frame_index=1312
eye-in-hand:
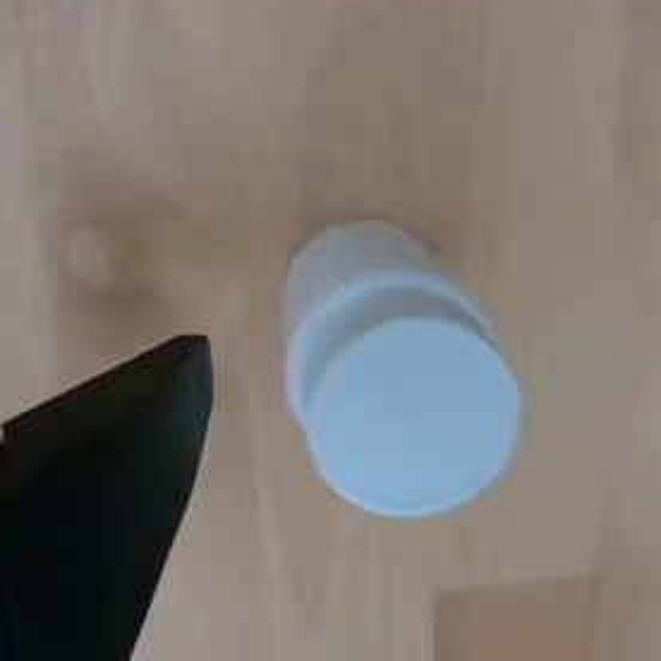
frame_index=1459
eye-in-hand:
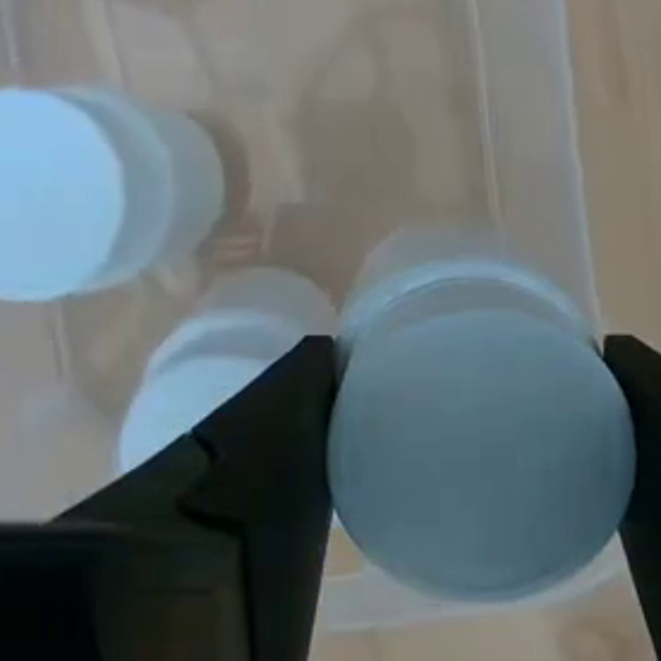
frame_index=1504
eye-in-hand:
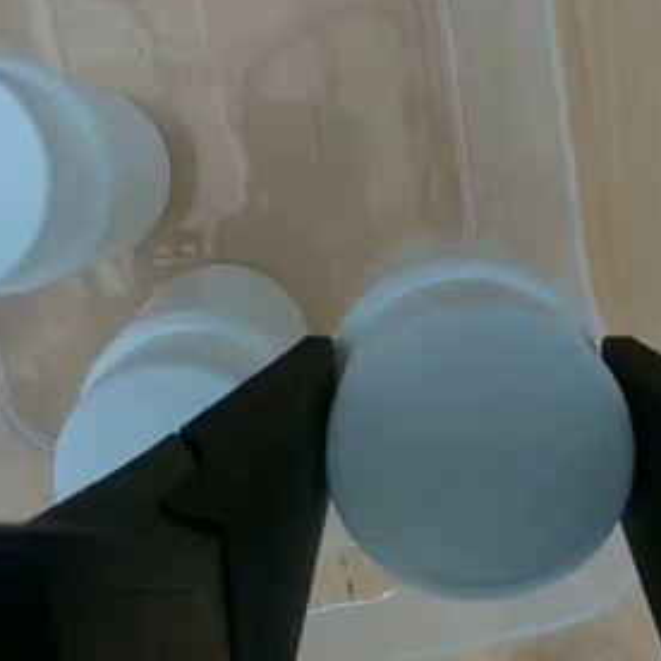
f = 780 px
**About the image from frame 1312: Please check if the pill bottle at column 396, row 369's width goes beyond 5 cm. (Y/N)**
N.

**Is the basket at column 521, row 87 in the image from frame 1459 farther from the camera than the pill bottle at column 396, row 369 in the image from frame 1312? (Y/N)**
Y.

